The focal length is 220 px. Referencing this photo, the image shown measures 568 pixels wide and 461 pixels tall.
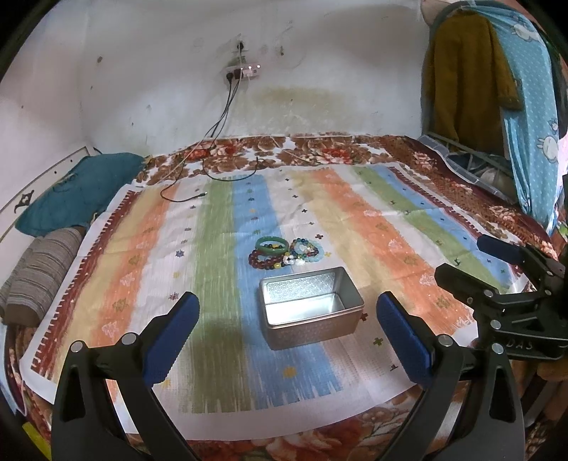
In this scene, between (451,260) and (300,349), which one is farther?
(451,260)

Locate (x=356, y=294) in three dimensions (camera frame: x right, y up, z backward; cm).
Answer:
(10.3, -9.0, -30.8)

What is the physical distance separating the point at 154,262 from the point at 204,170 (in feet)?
1.807

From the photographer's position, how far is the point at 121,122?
0.801 metres

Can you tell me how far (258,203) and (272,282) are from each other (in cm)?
36.0

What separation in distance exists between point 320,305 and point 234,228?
0.984ft

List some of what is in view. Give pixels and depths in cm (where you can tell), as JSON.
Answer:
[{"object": "teal pillow", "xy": [78, 195]}, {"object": "striped cloth", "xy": [391, 227], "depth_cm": 54.9}, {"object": "striped roll", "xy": [39, 273]}, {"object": "green bangle", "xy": [272, 245]}]

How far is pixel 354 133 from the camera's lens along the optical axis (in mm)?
1123

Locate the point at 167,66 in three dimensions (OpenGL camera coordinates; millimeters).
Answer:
(-595, 828, -710)

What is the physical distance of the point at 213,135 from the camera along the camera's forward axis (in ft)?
3.252

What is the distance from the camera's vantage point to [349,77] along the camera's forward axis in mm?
920

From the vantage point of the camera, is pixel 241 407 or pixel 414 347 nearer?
pixel 414 347

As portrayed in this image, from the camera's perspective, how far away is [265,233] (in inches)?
20.71

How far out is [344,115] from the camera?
1052 millimetres

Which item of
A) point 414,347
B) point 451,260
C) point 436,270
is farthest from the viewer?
point 451,260

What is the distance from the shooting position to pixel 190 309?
0.098 meters

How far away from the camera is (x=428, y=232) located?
531 mm

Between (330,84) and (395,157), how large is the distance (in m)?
0.517
